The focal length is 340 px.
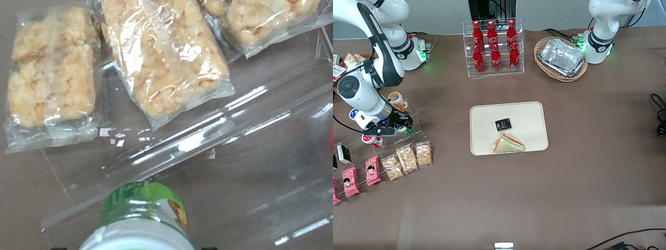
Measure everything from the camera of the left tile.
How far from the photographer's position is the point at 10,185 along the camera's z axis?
11.47 inches

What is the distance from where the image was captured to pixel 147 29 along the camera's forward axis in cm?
24.1

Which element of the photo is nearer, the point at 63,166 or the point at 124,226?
the point at 124,226

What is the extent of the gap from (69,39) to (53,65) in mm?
23

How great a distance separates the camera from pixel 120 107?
0.926ft

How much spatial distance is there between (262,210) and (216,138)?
0.08m

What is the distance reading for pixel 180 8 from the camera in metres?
0.23

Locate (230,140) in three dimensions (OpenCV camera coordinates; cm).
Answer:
(4.8, 1.2, 25.8)

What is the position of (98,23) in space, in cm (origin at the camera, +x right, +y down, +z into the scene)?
(-5.3, -7.8, 26.2)

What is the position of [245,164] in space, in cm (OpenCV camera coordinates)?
(6.7, 3.4, 29.0)

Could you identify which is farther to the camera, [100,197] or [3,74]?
[3,74]

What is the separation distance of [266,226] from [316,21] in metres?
0.17

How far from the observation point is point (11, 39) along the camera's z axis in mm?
281

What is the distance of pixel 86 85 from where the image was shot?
23.2 cm

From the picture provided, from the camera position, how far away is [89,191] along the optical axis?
283mm

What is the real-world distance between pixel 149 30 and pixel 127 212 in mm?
141

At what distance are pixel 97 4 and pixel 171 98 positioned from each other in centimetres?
9.3

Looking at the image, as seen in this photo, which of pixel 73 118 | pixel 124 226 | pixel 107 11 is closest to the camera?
pixel 124 226

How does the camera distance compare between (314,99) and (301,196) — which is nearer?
(314,99)

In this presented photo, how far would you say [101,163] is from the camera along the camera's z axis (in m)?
0.29

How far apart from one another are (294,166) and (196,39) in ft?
0.47

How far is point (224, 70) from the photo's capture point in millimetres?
228

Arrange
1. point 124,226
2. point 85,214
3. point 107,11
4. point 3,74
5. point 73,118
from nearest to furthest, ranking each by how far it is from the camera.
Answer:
1. point 124,226
2. point 85,214
3. point 73,118
4. point 107,11
5. point 3,74
